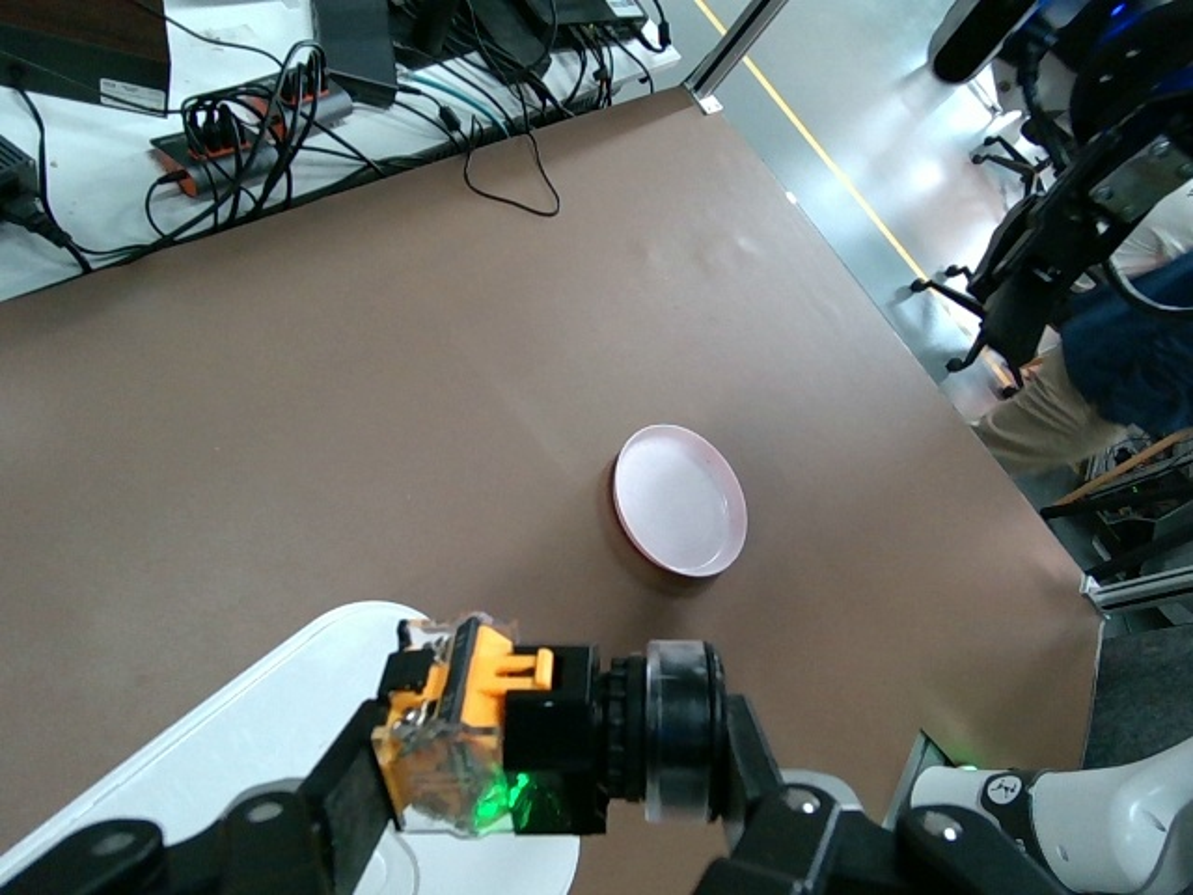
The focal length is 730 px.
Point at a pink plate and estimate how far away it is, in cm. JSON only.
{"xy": [681, 500], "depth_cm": 85.1}
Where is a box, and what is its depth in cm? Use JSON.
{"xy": [207, 744], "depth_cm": 39.2}
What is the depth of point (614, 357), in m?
0.902
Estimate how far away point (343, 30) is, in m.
0.850
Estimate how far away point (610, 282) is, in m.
0.954
